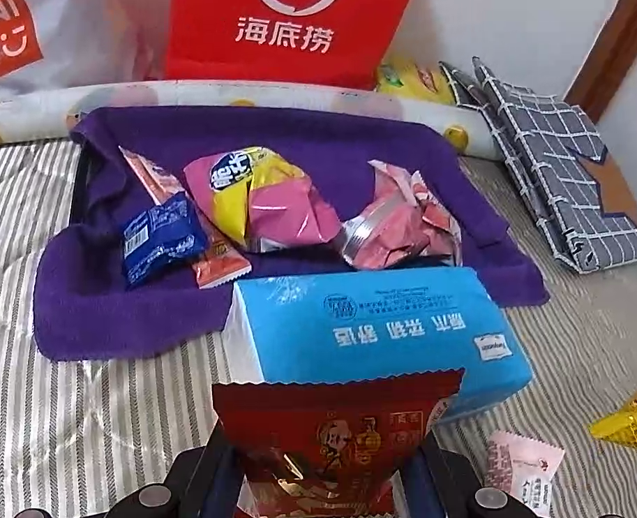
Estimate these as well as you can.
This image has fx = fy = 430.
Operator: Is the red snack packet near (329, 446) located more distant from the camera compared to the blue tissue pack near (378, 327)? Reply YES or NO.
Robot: NO
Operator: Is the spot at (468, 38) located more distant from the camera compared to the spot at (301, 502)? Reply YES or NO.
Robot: YES
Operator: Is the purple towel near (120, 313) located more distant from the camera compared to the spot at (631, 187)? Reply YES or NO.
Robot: NO
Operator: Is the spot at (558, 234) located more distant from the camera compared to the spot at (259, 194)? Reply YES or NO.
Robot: YES
